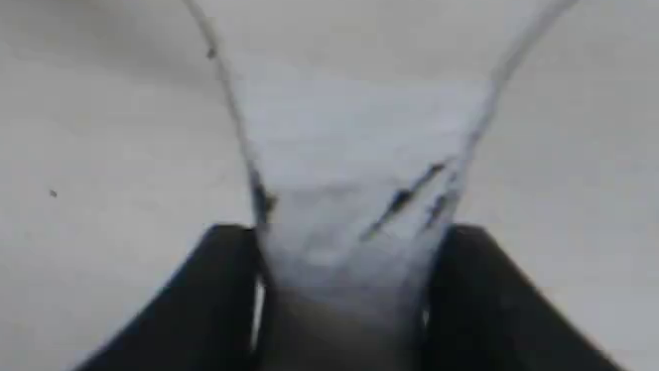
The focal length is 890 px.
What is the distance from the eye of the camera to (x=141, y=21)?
0.958 feet

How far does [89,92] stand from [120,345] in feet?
0.71

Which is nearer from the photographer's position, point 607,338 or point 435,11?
point 435,11

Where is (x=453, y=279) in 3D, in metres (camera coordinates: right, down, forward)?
(0.014, 0.011, 0.103)

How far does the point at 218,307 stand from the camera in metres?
0.09

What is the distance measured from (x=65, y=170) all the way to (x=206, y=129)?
4.7 cm

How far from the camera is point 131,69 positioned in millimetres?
289

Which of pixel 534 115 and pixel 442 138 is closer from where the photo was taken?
pixel 442 138

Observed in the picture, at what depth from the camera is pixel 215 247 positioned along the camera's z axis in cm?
10.8

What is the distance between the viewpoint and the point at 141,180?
0.932ft

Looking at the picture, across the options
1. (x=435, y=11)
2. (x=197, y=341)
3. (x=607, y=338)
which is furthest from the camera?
(x=607, y=338)

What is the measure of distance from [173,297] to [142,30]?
211mm

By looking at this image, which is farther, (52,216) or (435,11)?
(52,216)

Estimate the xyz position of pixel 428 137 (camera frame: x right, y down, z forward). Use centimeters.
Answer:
(1.3, -0.6, 11.4)

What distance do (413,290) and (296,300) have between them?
0.052 feet

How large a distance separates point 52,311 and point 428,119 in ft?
0.65

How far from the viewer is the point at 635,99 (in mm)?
287

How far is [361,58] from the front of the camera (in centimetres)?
11.1

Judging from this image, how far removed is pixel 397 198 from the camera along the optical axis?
0.12 m

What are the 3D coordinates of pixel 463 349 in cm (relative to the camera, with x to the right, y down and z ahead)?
(1.4, 1.7, 9.7)

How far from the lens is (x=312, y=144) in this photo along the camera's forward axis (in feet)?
0.38

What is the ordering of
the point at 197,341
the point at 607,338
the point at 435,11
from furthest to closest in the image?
1. the point at 607,338
2. the point at 435,11
3. the point at 197,341

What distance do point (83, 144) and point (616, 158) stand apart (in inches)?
6.72
